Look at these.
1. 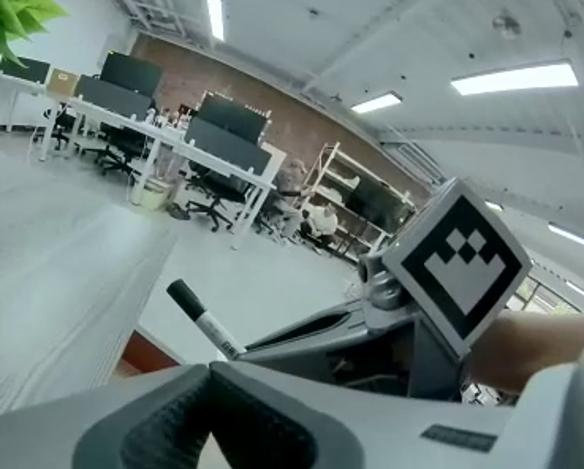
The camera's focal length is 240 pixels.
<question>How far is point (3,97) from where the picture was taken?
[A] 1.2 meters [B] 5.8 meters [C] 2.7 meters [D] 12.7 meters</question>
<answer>A</answer>
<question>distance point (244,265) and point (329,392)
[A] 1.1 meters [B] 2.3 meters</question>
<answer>B</answer>
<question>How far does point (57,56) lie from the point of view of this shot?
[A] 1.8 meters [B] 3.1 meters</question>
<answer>A</answer>
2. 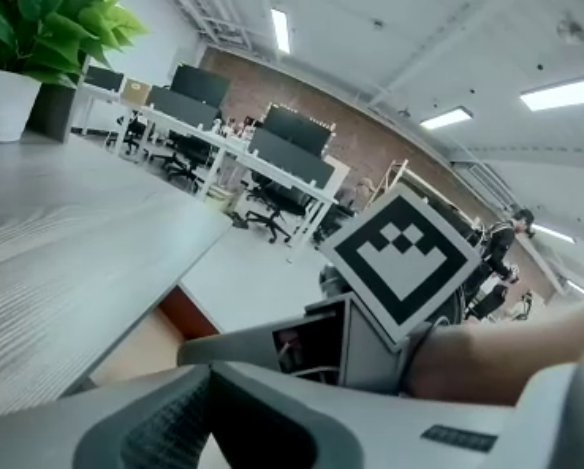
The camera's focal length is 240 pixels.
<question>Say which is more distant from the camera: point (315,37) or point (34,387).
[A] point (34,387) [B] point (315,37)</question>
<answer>B</answer>
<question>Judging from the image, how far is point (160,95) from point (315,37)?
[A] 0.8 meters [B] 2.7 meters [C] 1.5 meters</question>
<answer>B</answer>
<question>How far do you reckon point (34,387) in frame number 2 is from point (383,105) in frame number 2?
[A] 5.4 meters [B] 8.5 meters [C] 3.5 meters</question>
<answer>A</answer>
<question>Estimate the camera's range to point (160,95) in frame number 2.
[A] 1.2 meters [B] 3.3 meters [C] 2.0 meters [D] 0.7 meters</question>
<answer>C</answer>
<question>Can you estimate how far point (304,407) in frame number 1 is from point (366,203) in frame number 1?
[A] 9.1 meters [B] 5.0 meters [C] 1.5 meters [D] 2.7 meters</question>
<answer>B</answer>
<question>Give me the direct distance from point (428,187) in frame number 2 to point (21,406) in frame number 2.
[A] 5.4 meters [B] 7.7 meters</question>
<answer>A</answer>
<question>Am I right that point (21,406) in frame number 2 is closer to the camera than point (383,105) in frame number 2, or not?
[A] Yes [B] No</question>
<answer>A</answer>
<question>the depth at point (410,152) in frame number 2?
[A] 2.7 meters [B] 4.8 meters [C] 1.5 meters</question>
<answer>B</answer>
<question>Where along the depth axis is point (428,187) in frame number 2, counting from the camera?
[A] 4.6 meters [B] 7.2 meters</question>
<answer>A</answer>
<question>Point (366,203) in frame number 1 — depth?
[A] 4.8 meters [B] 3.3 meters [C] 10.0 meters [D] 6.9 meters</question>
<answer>A</answer>
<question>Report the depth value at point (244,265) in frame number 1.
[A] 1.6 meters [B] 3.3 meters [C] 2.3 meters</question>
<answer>C</answer>
